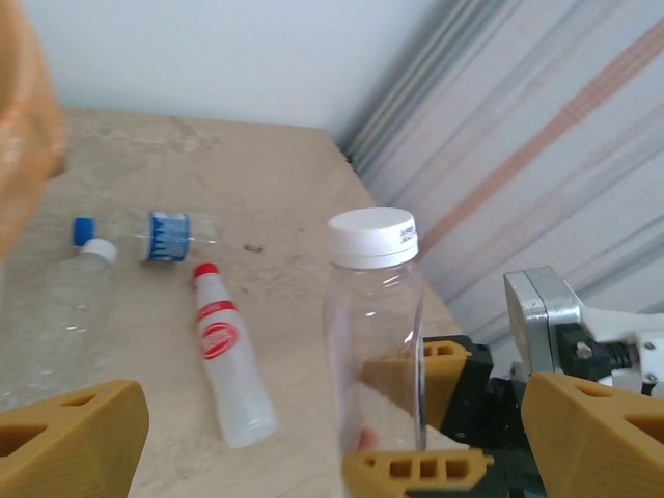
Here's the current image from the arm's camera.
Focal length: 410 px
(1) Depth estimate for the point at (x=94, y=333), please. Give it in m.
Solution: 0.389
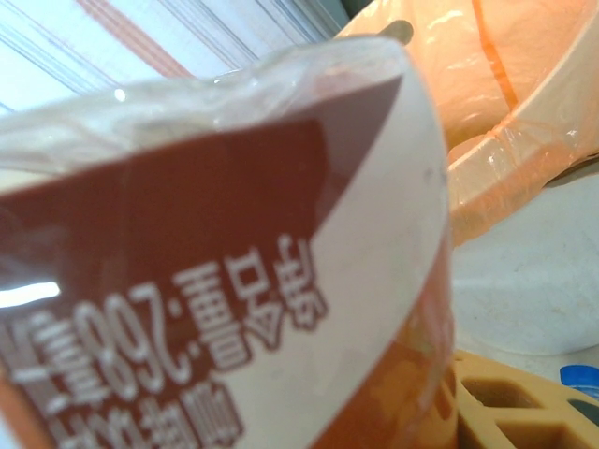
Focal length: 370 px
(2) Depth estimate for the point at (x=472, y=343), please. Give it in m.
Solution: 0.414
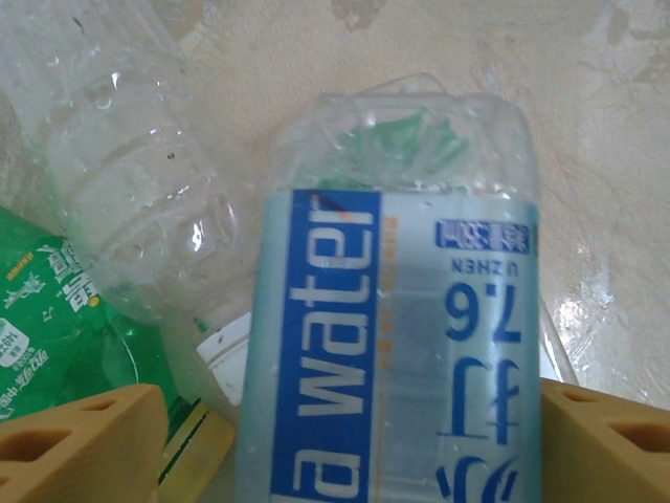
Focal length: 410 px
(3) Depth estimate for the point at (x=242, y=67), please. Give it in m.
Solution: 0.182
